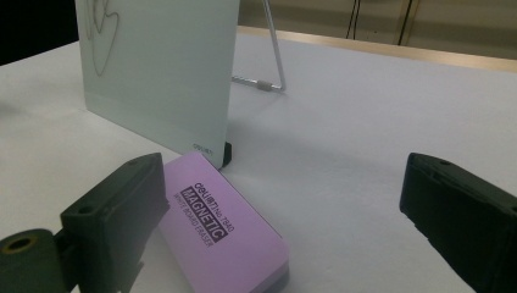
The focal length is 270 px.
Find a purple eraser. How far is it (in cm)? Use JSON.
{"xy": [231, 252], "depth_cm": 13.8}
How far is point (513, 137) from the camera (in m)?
0.229
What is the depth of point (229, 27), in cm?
18.0
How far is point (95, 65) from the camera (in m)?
0.283
